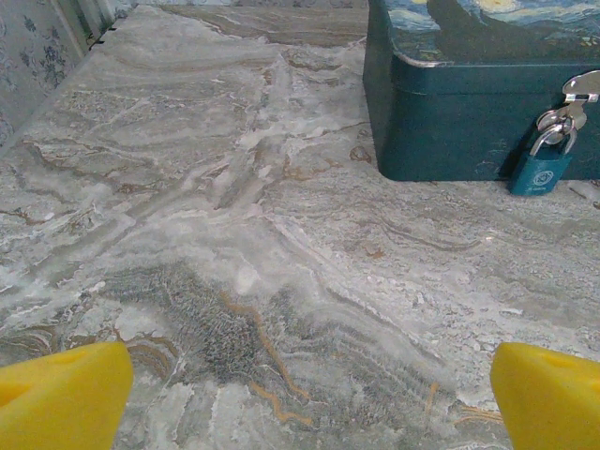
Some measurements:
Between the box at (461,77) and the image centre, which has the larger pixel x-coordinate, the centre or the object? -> The object.
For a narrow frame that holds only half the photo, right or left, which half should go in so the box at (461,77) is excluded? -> Left.
